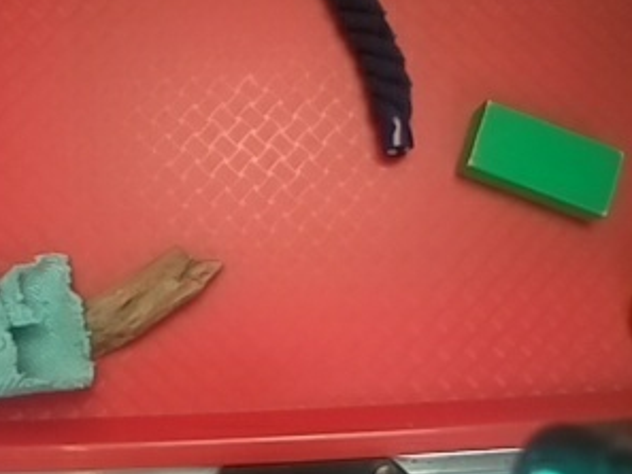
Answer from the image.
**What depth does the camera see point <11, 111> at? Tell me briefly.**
11.9 inches or so.

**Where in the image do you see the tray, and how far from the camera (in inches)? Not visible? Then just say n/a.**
<41, 41>, 12.1 inches

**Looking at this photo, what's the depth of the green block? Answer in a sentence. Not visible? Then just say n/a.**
Its depth is about 12.3 inches.

